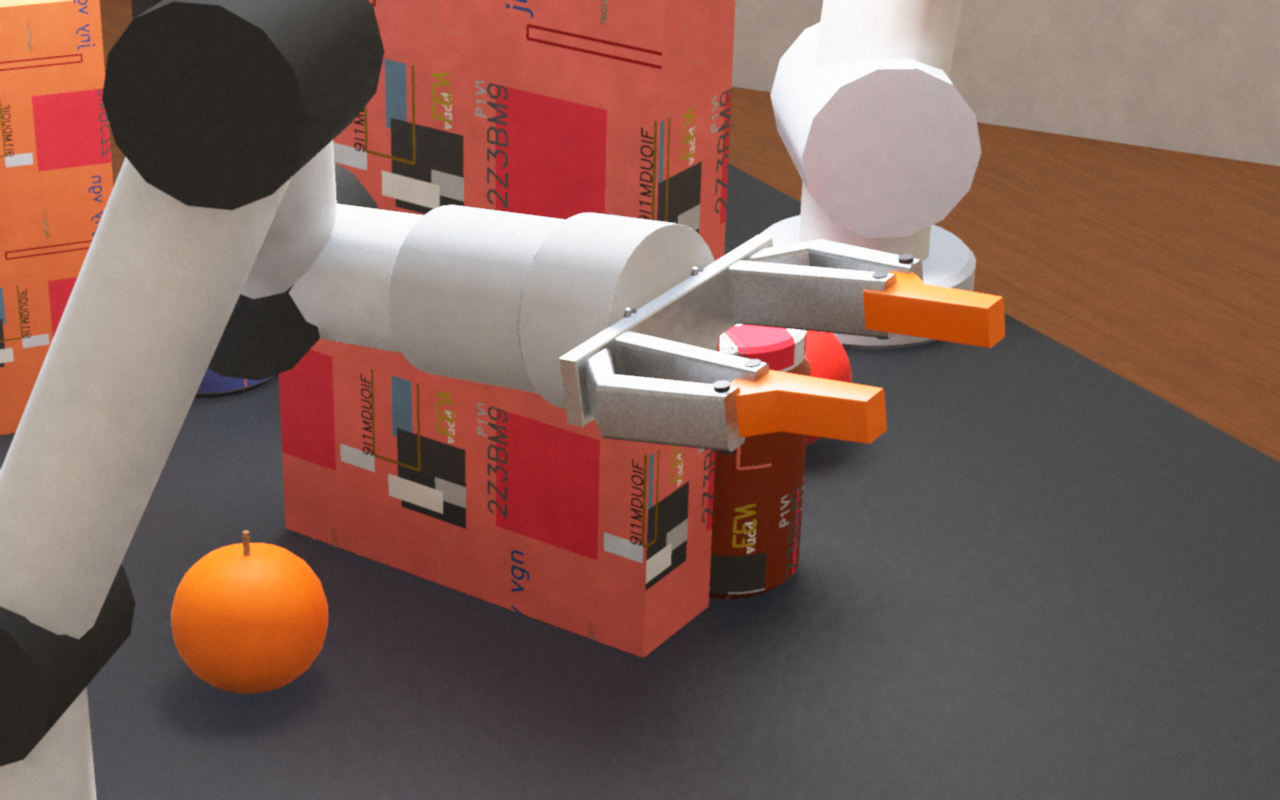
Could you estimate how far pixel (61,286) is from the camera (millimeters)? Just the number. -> 1099
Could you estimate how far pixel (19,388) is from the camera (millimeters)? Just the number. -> 1111
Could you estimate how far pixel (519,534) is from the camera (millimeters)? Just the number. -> 962
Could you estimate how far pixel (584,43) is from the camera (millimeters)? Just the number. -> 858
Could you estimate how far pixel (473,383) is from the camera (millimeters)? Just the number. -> 947
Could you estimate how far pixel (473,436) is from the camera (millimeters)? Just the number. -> 957
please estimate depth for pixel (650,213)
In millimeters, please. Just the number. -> 868
